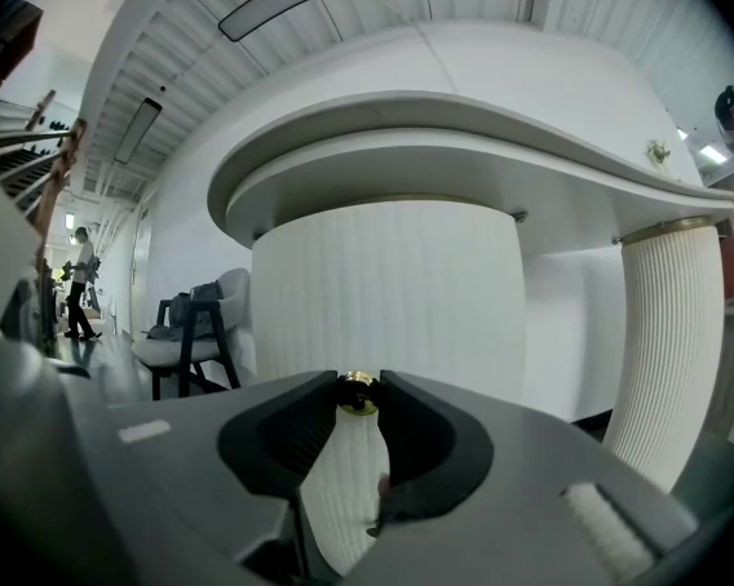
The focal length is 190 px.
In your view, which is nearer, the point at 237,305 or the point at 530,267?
the point at 530,267

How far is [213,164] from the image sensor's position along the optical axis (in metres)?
1.011

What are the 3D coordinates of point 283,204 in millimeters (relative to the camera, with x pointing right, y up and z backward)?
(-72, 76, -149)

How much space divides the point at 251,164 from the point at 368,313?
0.447 ft

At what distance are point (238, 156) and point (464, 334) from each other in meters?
0.196

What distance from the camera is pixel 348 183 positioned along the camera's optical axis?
0.413ft

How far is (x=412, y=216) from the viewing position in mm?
114

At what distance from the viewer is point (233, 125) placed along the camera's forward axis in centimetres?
98.4

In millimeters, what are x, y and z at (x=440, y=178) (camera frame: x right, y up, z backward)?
(53, 80, -120)

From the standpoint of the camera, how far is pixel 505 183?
12.1 centimetres

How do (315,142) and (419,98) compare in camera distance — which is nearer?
(419,98)

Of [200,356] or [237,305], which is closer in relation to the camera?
[200,356]

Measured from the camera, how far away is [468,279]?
117 mm

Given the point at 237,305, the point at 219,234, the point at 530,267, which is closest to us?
the point at 530,267

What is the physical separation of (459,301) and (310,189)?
0.430ft

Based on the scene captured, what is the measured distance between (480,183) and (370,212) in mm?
91

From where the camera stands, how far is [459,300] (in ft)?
0.385

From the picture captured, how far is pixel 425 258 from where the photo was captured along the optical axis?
0.380ft

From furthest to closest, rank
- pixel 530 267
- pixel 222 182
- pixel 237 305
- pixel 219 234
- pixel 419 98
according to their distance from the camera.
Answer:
pixel 219 234
pixel 237 305
pixel 530 267
pixel 222 182
pixel 419 98

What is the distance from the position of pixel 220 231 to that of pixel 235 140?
0.706 metres

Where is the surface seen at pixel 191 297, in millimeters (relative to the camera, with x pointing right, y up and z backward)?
(-867, -40, -774)

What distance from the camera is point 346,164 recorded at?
106 millimetres

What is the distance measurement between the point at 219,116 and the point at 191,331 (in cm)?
196.5
